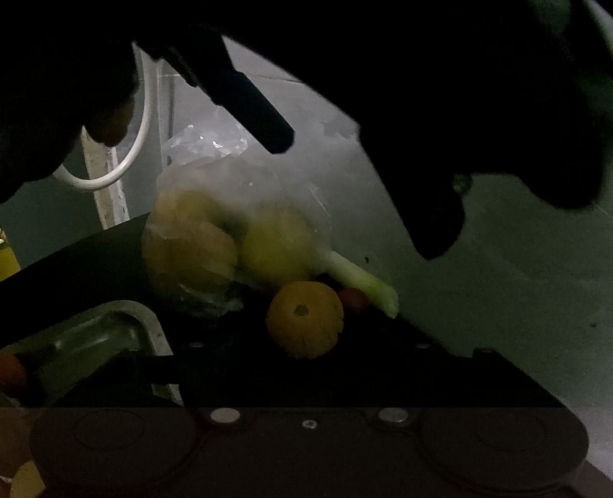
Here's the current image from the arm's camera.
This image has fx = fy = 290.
Which object, pixel (x=114, y=161) or pixel (x=165, y=81), has more distance to the camera? pixel (x=114, y=161)
Depth of pixel (x=254, y=99) from the viewer (millimetres)? No need to be exact. Just the number. 120
Report the depth value at pixel (x=389, y=233). (in millimetres) No need to be exact. Just the number. 201
Tell me the distance between pixel (x=389, y=233) and pixel (x=114, y=161). (in millimetres) No need to be exact. Just the number. 482
How far away does pixel (x=80, y=250) sit from the point where this was shot (millimetres)? No need to be exact. Just the number. 221
Is pixel (x=132, y=346) at a shallower depth than pixel (x=172, y=474)? True or false? false
